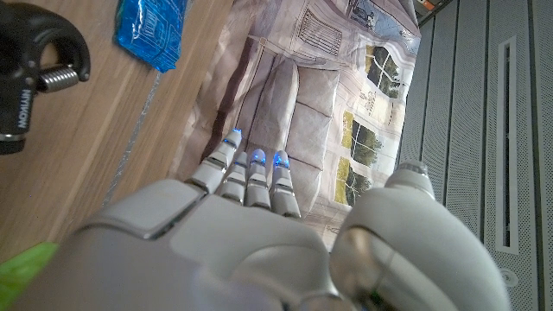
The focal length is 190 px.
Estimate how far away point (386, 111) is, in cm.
85.8
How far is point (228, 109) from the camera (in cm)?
60.8
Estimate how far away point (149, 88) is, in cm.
32.8
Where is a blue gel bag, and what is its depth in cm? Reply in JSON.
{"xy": [150, 18], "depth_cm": 23.7}
